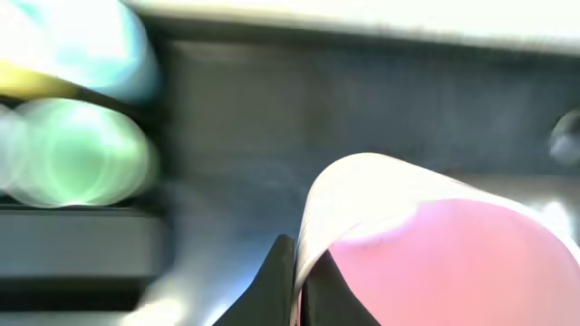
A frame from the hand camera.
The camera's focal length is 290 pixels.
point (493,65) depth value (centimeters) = 37.5
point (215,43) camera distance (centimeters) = 31.4
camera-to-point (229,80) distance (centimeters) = 33.5
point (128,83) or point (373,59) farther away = point (373,59)
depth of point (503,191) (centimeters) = 37.5
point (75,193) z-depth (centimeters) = 22.7
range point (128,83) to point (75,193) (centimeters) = 10.3
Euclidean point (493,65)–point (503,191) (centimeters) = 16.3
